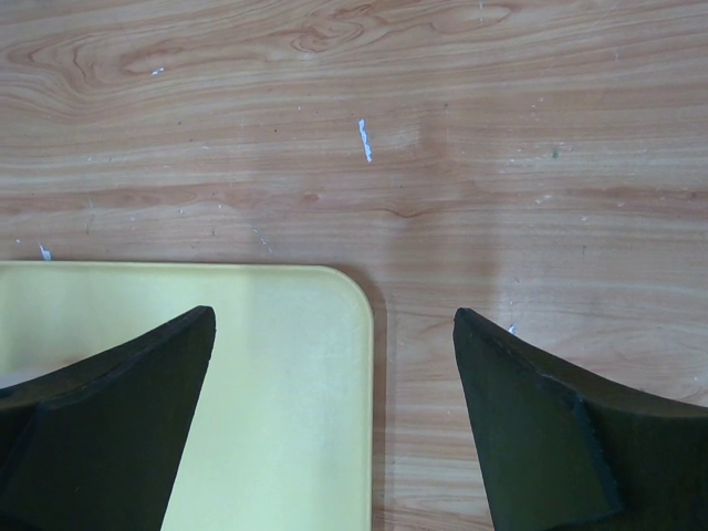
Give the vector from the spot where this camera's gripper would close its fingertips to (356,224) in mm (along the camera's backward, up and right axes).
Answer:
(-113, 43, 10)

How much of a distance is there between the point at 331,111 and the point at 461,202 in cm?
9.8

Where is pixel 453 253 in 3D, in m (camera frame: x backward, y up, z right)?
(-0.249, 0.005, 0.059)

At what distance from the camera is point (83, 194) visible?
309 millimetres

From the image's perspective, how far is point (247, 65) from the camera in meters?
0.278

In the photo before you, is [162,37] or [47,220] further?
[47,220]

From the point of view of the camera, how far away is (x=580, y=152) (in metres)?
0.232

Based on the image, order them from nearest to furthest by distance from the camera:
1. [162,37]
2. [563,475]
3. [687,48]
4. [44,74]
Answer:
1. [563,475]
2. [687,48]
3. [162,37]
4. [44,74]

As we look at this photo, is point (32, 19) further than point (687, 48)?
Yes

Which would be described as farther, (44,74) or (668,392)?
(44,74)

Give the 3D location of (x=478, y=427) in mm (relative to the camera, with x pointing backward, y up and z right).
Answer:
(-122, -47, 36)

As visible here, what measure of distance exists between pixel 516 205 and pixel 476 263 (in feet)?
0.129

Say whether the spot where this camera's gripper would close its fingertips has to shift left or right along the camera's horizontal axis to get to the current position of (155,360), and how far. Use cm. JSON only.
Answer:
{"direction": "left", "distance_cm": 4.1}

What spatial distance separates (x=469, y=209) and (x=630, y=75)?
108 millimetres

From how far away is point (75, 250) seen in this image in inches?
12.26

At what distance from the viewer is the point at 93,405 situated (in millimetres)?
80

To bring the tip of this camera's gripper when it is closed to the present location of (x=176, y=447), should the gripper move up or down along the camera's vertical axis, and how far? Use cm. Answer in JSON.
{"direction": "down", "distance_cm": 3.2}

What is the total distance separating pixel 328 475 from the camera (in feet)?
0.869

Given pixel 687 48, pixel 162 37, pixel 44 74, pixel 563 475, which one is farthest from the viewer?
pixel 44 74

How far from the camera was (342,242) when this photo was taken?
26.4 cm

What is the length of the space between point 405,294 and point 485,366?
0.140m

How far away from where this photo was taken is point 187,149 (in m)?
0.289

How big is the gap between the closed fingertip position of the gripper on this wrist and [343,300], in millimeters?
112

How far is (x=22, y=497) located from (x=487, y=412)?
0.099 m

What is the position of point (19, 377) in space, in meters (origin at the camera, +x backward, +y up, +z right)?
(-0.322, -0.087, -0.251)

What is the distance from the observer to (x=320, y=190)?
26.7cm

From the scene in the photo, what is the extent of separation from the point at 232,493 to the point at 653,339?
0.269 m
